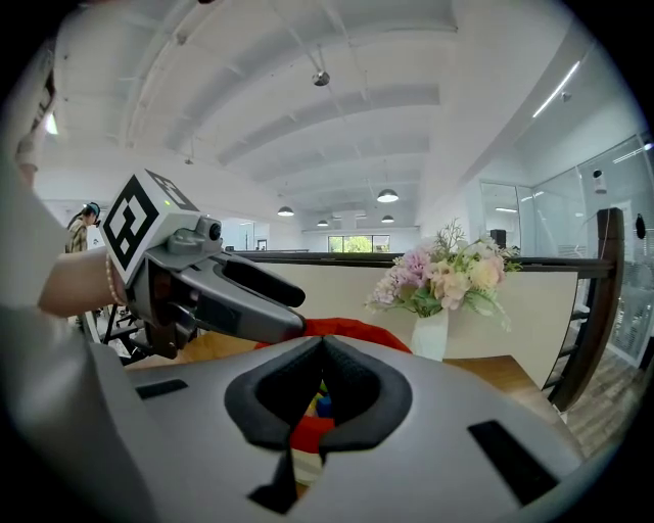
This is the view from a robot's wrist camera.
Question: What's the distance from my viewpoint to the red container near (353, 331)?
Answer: About 0.225 m

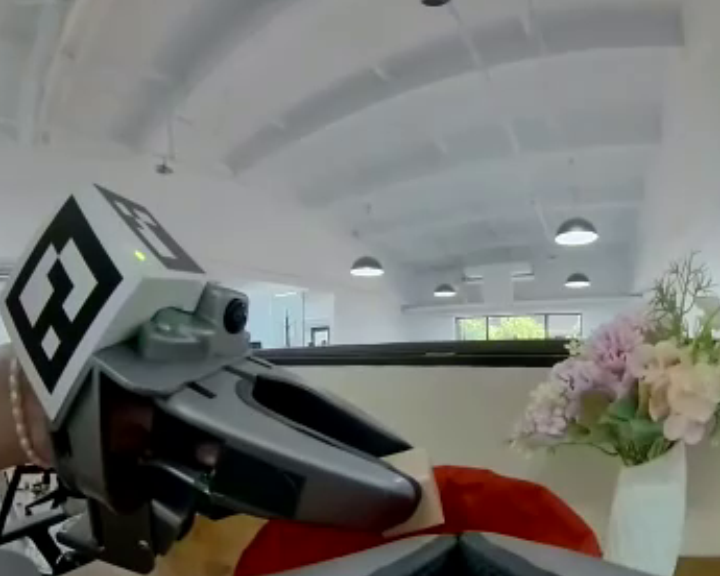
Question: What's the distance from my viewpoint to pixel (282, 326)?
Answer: About 5.887 m

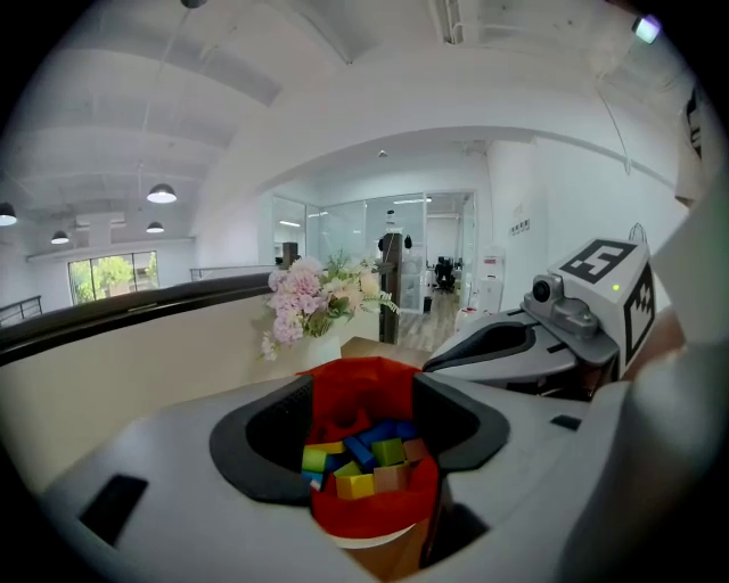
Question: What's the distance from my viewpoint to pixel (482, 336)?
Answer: About 0.124 m

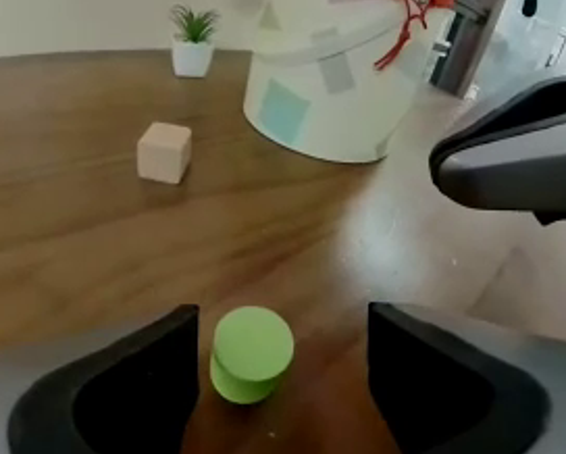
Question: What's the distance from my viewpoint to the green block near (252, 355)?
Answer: About 0.114 m

